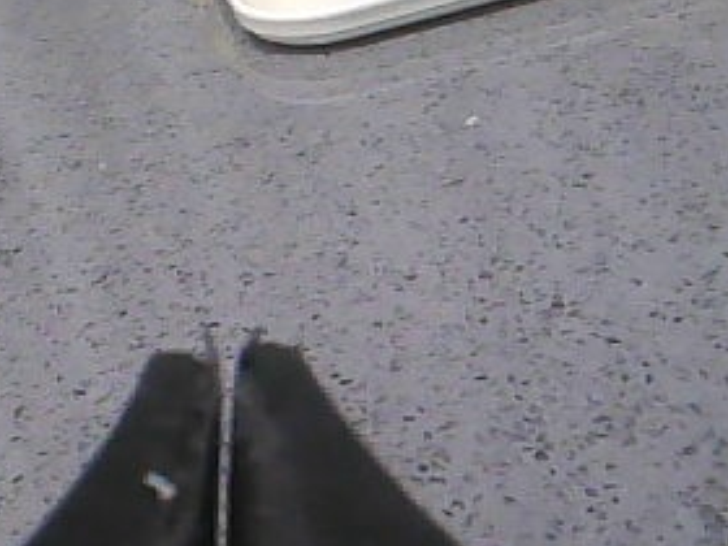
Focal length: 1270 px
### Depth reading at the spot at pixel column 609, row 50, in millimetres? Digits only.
378

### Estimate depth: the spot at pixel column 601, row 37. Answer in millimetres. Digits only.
386

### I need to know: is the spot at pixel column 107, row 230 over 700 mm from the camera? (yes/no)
no

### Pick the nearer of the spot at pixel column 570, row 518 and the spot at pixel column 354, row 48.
spot at pixel column 570, row 518

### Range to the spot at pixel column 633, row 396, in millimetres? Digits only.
244

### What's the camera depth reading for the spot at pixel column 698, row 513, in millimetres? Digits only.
218

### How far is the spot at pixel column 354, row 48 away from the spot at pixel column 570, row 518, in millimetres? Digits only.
225

